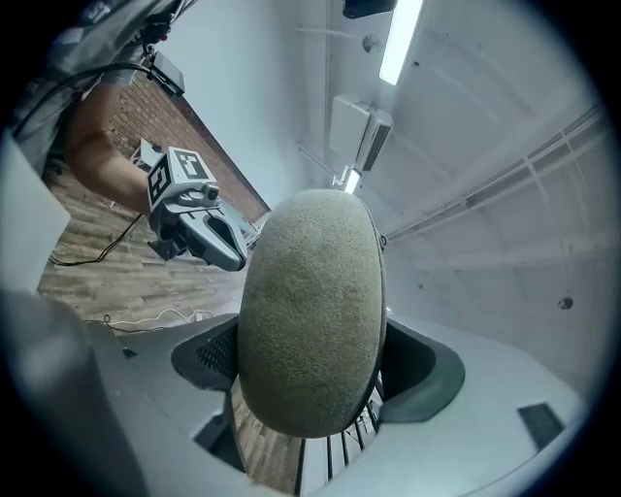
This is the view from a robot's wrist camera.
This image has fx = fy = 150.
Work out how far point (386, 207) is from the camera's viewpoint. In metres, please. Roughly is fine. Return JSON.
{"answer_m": 3.3}
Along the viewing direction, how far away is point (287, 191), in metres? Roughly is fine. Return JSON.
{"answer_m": 4.5}
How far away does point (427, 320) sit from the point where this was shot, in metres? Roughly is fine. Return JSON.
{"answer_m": 4.0}
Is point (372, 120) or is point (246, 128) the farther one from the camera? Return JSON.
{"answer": "point (246, 128)"}
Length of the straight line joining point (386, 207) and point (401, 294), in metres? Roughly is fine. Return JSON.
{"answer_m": 3.0}
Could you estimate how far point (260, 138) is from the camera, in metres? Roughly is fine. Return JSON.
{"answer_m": 2.4}
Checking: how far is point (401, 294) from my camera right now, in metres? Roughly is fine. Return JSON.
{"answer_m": 4.3}
